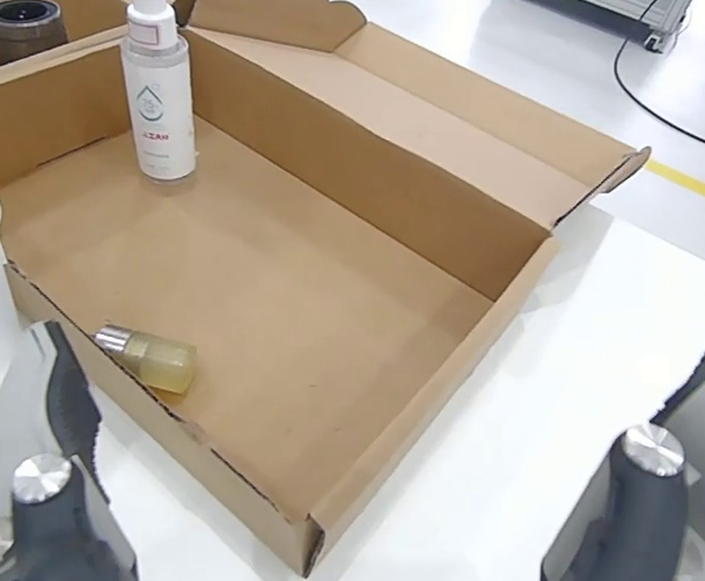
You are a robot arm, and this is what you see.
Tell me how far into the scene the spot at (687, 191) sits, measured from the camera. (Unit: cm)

Approximately 174.7 cm

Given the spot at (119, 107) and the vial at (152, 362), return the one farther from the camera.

The spot at (119, 107)

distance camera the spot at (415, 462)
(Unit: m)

Approximately 0.291 m

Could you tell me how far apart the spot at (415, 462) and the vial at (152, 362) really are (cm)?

Approximately 14.5 cm

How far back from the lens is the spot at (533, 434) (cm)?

Approximately 31.3 cm

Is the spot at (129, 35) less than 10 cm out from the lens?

No

